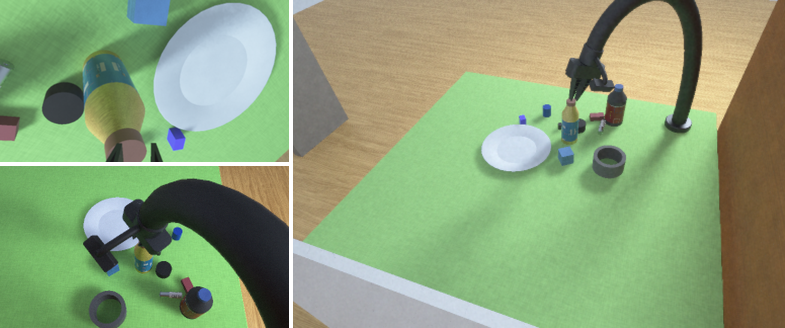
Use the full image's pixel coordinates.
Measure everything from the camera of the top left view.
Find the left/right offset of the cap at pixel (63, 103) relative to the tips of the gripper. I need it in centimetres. left: 10.3 centimetres
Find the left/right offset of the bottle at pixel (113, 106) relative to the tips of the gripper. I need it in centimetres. left: 2.2 centimetres
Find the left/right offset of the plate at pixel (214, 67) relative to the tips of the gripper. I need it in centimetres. right: 11.5 centimetres
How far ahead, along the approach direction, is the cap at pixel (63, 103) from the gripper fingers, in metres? roughly 0.125 metres
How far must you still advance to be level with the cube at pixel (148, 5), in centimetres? roughly 14.2 centimetres
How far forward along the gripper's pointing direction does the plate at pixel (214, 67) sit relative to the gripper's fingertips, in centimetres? roughly 22.1 centimetres
